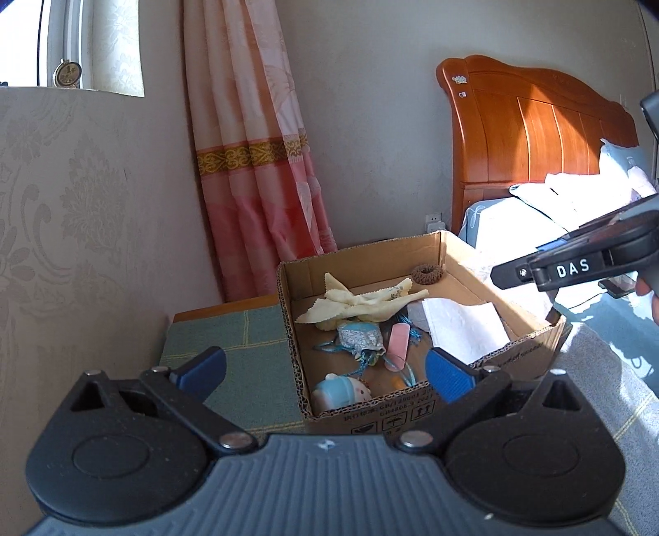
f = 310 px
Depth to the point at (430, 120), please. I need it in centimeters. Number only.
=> 110.7
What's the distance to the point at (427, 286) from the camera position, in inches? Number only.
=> 16.3
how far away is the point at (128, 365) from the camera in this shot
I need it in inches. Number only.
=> 11.5
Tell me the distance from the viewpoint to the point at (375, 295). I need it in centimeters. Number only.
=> 37.3
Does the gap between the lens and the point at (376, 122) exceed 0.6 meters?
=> yes
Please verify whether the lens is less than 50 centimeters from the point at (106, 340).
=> yes
